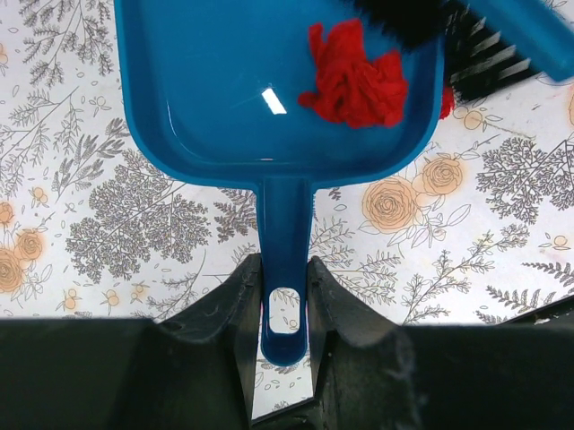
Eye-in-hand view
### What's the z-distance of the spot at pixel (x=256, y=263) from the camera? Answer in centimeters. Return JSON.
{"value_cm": 13.0}

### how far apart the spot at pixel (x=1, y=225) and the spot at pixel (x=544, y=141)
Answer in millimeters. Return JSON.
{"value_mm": 462}

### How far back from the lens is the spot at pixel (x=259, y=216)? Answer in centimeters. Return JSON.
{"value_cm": 13.5}

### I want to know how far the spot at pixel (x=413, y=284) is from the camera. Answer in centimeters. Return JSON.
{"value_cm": 26.0}

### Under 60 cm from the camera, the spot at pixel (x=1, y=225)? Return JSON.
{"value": true}

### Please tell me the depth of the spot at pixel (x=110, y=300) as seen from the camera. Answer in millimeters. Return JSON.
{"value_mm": 316}

